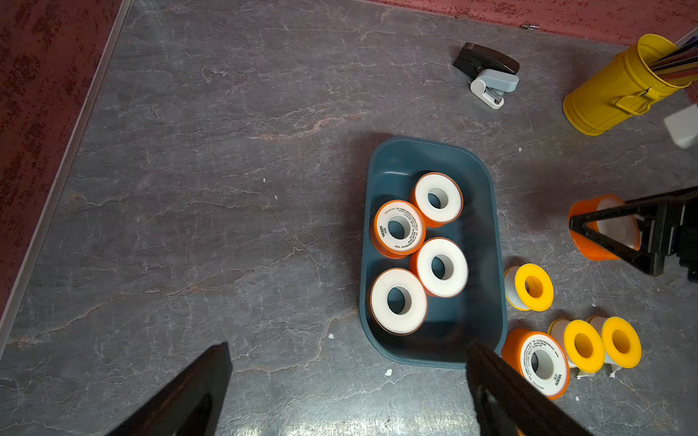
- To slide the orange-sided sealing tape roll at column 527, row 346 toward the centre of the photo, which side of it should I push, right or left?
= right
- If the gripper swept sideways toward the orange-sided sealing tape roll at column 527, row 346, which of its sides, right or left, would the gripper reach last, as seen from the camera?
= right
